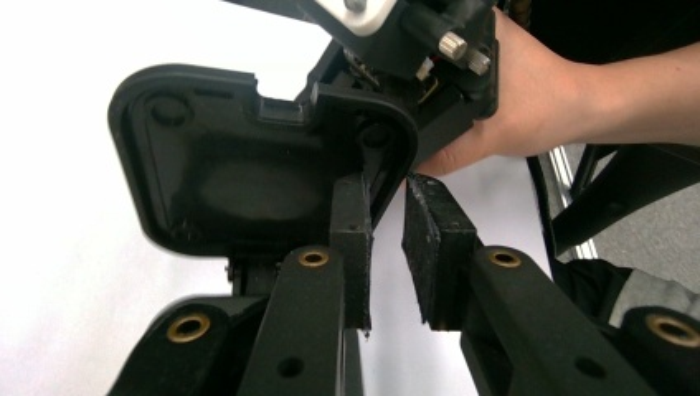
Prompt: Find the black hinged lid. Give the pixel, then the depth in cm. Don't guess: give 'none' if it isn't shown.
Response: (248, 180), 11.9 cm

